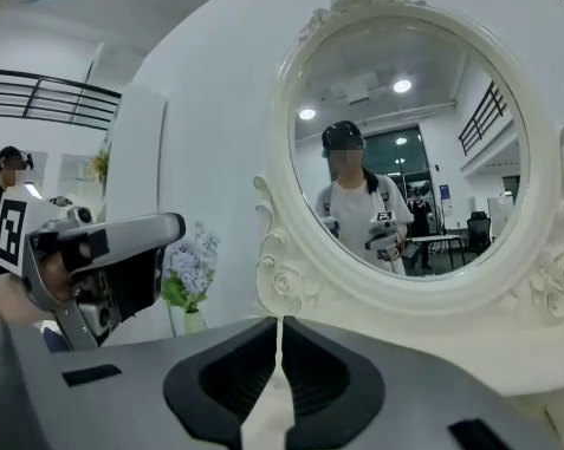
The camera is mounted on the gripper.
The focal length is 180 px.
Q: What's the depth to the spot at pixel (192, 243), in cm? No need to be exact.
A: The depth is 32 cm.
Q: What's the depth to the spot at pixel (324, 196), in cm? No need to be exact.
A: The depth is 34 cm.
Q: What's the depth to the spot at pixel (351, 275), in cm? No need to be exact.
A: The depth is 27 cm.
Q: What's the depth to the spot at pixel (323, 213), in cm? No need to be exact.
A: The depth is 34 cm.
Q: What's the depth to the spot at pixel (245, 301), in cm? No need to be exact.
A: The depth is 44 cm.
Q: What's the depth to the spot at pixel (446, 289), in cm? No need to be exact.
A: The depth is 20 cm.
